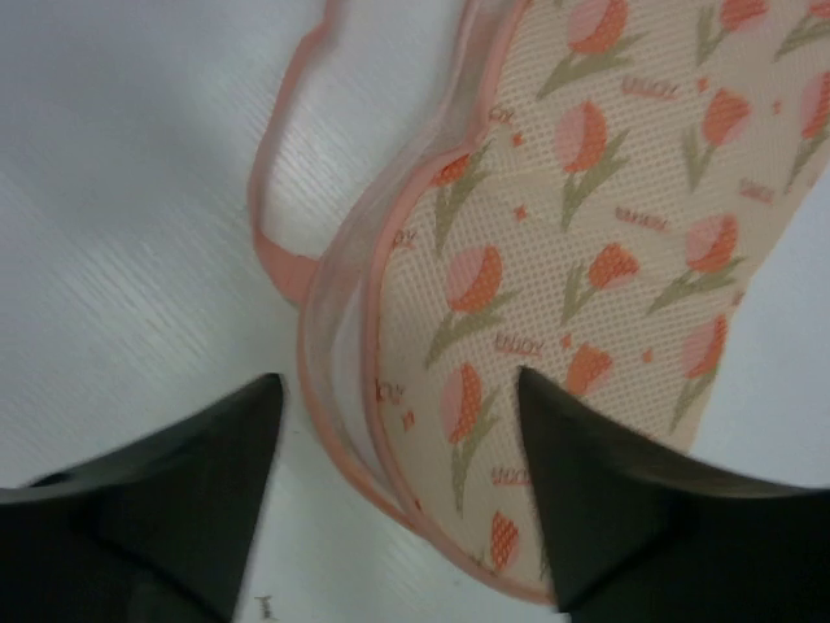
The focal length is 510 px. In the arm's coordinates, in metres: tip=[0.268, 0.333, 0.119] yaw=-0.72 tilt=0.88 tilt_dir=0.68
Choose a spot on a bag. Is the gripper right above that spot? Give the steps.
Bag: pixel (617, 155)
Spot straight below the gripper: (369, 355)
Offset right in the picture ≈ 0.100 m
Offset up in the picture ≈ 0.084 m
Picture right, in the arm's axes = (cos(yaw), sin(yaw)) = (cos(-0.72), sin(-0.72)) = (0.752, -0.659)
Picture up, in the arm's axes = (-sin(yaw), cos(yaw)) = (0.659, 0.752)
Move = offset right × picture right + offset up × picture up = 0.100 × (0.752, -0.659) + 0.084 × (0.659, 0.752) = (0.131, -0.003) m
Goal = tip + move = (0.268, 0.333) + (0.131, -0.003) = (0.399, 0.330) m
Distance to move = √(0.131² + (-0.003)²) = 0.131 m
Lined up (within 0.02 m)? 0.131 ≥ 0.02, so no
